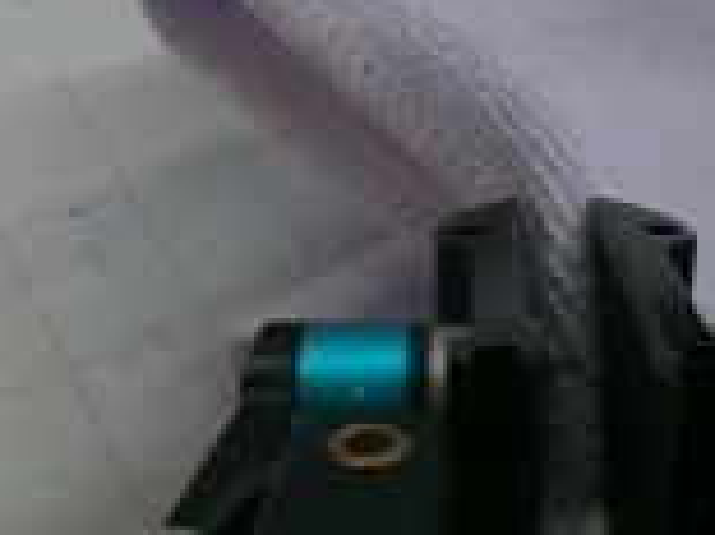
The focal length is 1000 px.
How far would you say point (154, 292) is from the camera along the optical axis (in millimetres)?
146

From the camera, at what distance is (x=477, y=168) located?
0.101 meters

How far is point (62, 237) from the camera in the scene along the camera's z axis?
148 mm

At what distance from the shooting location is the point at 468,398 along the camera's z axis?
76mm

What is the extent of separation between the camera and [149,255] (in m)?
0.149

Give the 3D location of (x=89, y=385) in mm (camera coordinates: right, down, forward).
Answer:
(-35, 15, 136)

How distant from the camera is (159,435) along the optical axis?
0.134m

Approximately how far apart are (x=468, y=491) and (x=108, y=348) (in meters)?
0.076

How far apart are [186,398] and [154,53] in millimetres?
65

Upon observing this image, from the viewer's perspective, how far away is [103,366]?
138 millimetres

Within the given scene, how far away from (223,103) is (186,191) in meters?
0.020

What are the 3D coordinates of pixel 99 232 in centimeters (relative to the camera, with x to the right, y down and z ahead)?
(-3.7, -0.5, 15.0)

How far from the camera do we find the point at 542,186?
9.9cm

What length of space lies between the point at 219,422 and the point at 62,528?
0.92 inches

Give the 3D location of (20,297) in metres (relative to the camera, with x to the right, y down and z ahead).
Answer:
(-0.045, 0.004, 0.142)

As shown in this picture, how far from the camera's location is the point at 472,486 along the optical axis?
0.077 metres

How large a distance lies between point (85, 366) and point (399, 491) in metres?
0.084

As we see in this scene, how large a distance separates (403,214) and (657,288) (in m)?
0.037
